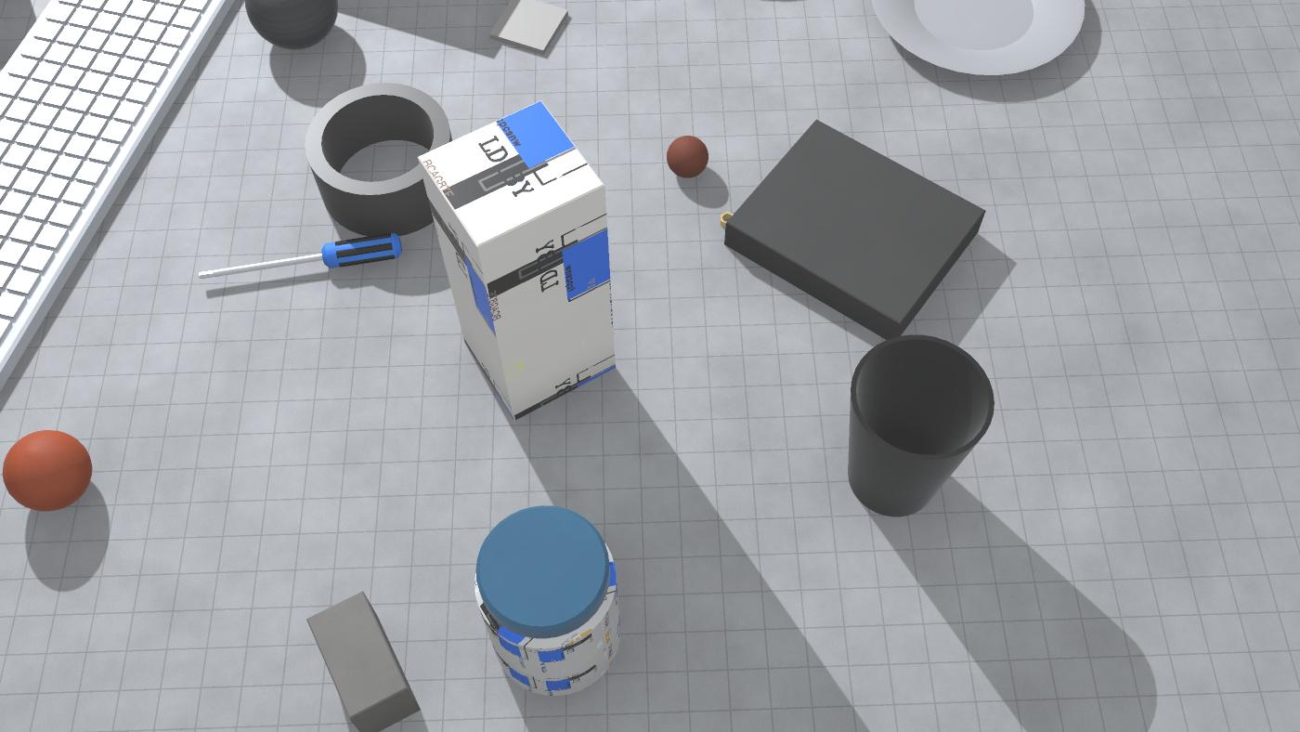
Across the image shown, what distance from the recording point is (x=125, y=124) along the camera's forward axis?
0.912 m

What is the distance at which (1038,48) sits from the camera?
0.950 metres

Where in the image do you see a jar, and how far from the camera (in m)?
[549, 599], 0.633 m

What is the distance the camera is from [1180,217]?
88.6 centimetres

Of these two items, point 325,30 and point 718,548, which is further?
point 325,30

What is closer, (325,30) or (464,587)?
(464,587)

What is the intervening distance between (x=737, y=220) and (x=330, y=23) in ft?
1.137

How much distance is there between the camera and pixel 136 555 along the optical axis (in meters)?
0.765

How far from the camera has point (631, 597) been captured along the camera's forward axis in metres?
0.751

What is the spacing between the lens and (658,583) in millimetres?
755

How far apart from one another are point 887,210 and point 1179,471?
249 mm

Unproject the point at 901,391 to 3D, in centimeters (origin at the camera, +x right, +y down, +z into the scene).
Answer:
(14.9, 1.5, 75.8)

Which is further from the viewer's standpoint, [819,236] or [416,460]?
[819,236]

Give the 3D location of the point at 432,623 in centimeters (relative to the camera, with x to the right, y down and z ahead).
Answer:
(-12.7, 15.0, 74.3)

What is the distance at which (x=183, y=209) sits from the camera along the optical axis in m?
0.895

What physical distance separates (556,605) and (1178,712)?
1.184ft

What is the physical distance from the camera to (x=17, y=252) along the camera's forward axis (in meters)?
0.856

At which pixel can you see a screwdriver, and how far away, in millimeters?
[331, 254], 855 millimeters

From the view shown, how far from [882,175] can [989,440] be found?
7.84 inches
